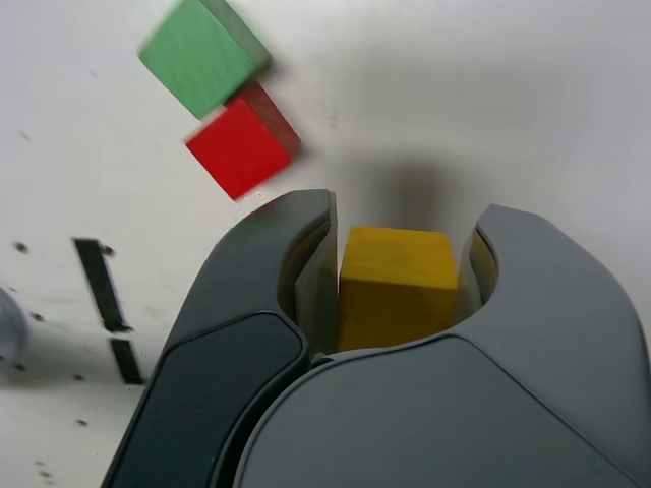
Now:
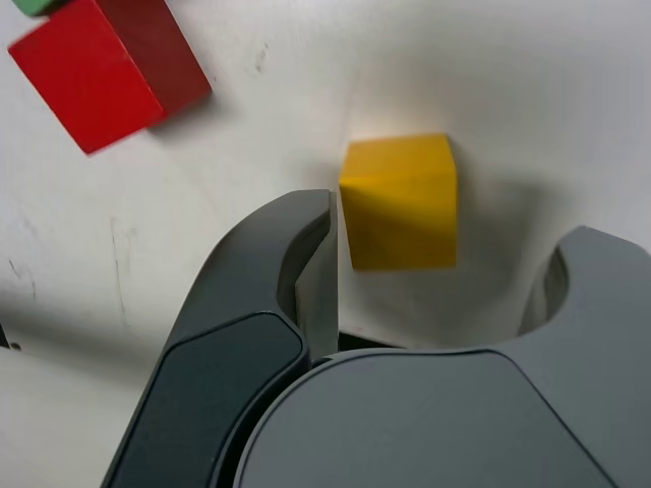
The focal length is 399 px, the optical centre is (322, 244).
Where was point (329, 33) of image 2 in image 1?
[378, 88]
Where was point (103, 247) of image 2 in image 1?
hidden
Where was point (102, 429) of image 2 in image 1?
hidden
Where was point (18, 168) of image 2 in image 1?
[157, 230]
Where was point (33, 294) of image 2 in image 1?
[162, 335]
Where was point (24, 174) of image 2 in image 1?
[162, 234]
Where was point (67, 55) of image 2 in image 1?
[224, 138]
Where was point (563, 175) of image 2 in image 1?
[554, 145]
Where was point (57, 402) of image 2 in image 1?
hidden
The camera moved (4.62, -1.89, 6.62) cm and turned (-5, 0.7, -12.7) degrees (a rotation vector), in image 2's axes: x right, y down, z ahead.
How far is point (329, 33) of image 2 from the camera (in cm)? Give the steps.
Same point in image 1: (378, 88)
Lens distortion: small
With the camera's turn undone = (378, 88) rotated by (5, -0.7, 12.7) degrees = (413, 63)
Disparity in x = 413 - 329 = 84 px
Pixels from centre = 413 - 322 = 91 px
Depth = (focal length · move right - pixels from centre · move ahead) / disparity = (399 · 4.62 - 91 · 6.62) / 84 = (1843.38 - 602.42) / 84 = 1240.96 / 84 = 14.8 cm
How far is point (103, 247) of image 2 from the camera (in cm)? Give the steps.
Same point in image 1: hidden, so can't triangulate
Estimated depth ≈ 22.2 cm
